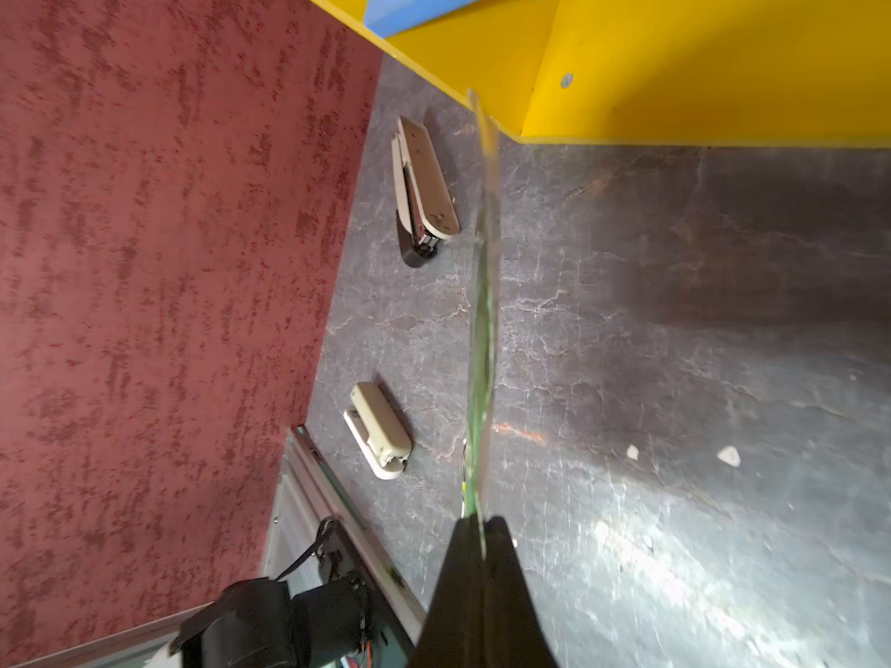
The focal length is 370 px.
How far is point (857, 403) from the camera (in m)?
0.153
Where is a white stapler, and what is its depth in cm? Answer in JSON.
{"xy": [427, 224], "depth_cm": 32.8}
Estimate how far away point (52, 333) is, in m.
0.419
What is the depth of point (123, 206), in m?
0.432
